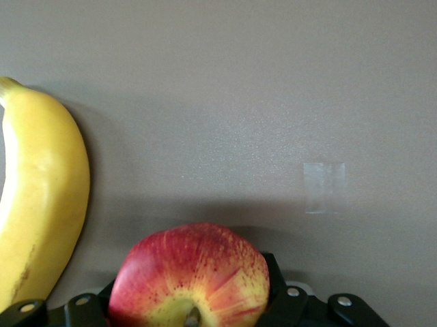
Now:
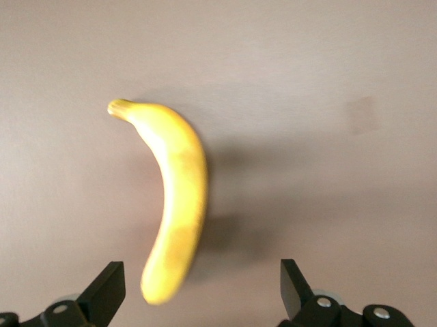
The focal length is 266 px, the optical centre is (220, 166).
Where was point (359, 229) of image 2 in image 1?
out of view
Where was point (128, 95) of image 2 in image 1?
[30, 79]
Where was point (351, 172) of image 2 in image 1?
[293, 268]
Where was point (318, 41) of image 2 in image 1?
[284, 75]
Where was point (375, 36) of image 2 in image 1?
[361, 87]
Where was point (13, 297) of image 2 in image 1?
out of view
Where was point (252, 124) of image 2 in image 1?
[170, 159]
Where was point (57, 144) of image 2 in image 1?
out of view
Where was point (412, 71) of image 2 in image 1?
[404, 146]
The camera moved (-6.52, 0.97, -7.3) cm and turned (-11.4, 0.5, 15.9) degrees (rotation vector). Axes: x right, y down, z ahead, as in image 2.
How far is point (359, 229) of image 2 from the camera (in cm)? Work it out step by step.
Match in image 1: out of view, so can't triangulate
Depth ≈ 24.2 cm
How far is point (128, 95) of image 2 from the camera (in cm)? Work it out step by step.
Match in image 1: (30, 79)
Lens distortion: small
With the camera's turn undone = (30, 79) rotated by (11.4, -0.5, -15.9) degrees = (-12, 78)
Parallax in x = -12 - 128 = -140 px
Pixels from centre = -12 - 220 = -232 px
Depth = (focal length * move right - pixels from centre * move ahead) / parallax = (266 * (-6.52) - (-232) * (-7.3)) / (-140) = (-1734.32 - 1693.6) / (-140) = -3427.92 / (-140) = 24.5 cm
